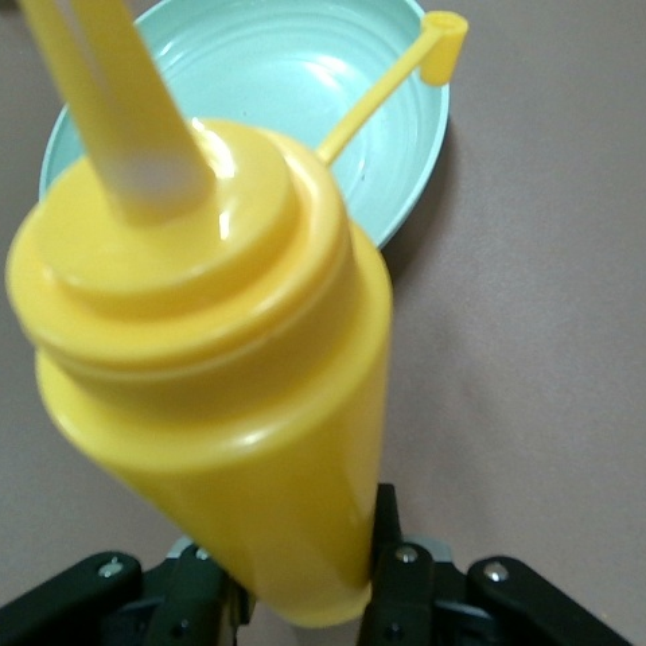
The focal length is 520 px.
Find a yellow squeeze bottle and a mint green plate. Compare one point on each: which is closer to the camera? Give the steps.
Yellow squeeze bottle: pixel (197, 285), depth ≈ 4.9 cm
Mint green plate: pixel (283, 66), depth ≈ 26.5 cm
Compare the depths: 4.9 < 26.5
Closer: yellow squeeze bottle
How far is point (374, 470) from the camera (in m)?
0.092
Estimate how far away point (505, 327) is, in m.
0.199
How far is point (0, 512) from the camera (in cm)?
23.0
